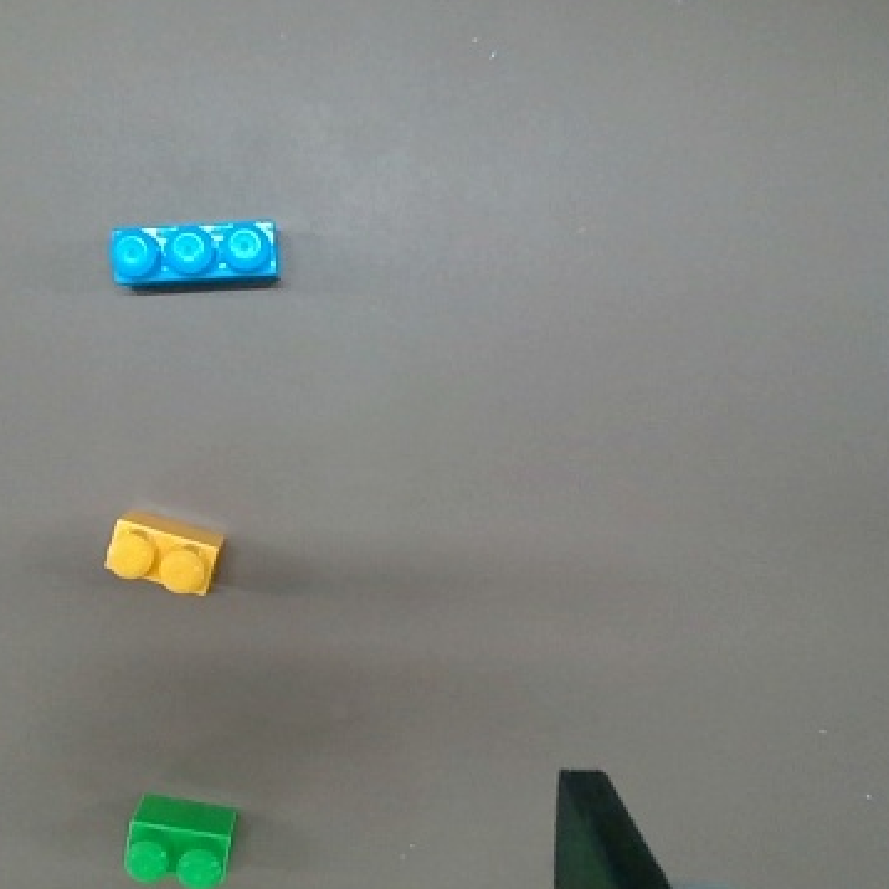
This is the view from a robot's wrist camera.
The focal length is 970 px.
Question: Tell me how long the yellow block seen at [157, 550] is, end to end. Measure in centimetres.
Answer: The actual length of the yellow block seen at [157, 550] is close to 6.1 centimeters.

Question: Let's figure out how wide the yellow block seen at [157, 550] is. Measure in centimetres.
Answer: The width across the yellow block seen at [157, 550] works out to 4.0 centimeters.

Question: 10 centimeters of clearance, enough for the green brick seen at [177, 838]?
Answer: yes

